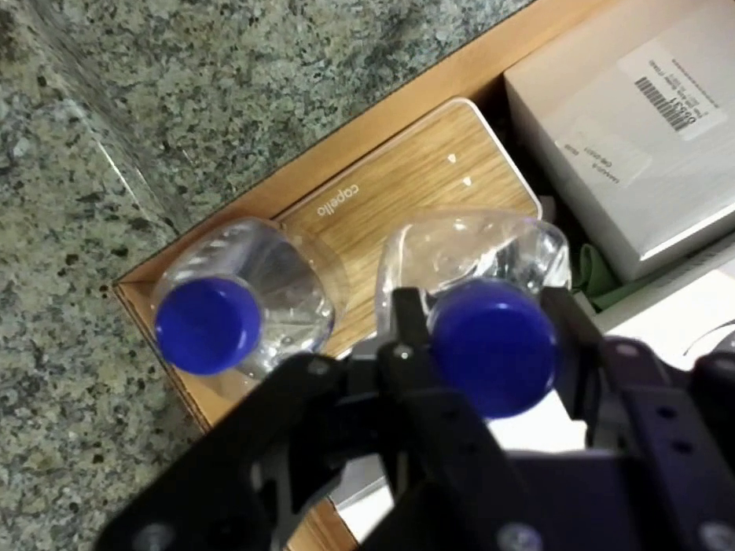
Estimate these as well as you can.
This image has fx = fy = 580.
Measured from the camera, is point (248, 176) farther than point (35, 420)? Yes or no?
Yes
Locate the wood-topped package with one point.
(417, 179)
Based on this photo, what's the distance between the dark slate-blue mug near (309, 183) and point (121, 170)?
I can't spot any dark slate-blue mug.
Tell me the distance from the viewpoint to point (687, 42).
About 331 millimetres
